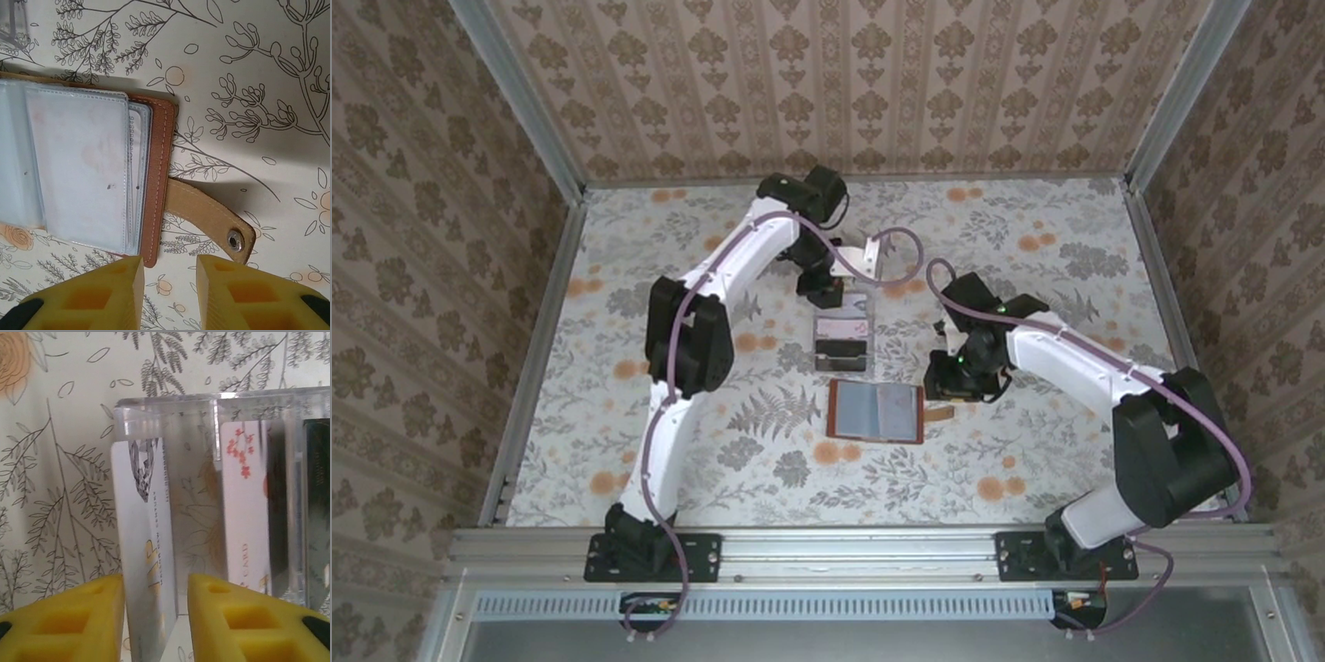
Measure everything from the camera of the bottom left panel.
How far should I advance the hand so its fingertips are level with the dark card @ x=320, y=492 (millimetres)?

Roughly 45 millimetres

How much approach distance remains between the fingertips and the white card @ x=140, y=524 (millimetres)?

Roughly 6 millimetres

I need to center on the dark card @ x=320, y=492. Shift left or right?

Right

